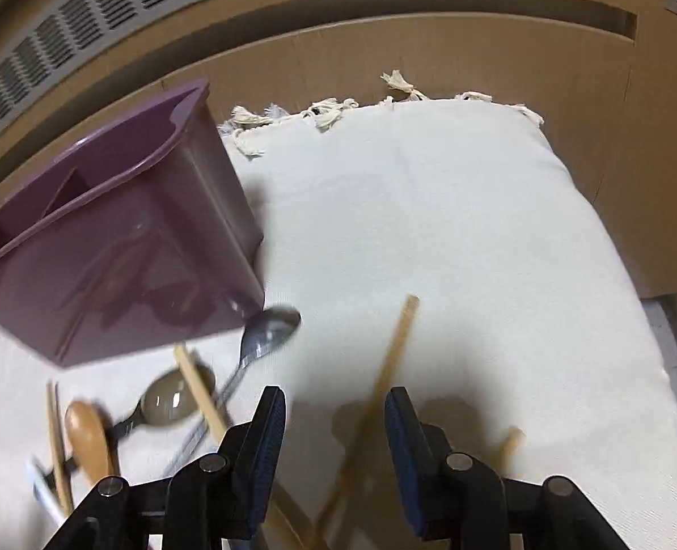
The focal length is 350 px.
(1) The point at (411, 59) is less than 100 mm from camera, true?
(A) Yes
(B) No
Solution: B
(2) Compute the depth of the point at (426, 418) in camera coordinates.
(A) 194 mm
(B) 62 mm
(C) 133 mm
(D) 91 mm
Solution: C
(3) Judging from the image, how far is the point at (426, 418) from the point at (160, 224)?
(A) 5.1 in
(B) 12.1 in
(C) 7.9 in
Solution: A
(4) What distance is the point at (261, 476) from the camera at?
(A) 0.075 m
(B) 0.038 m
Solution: A
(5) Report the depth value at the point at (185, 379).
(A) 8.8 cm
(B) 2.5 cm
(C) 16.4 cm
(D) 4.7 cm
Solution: C
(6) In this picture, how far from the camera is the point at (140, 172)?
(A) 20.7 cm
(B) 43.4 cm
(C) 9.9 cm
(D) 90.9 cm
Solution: C
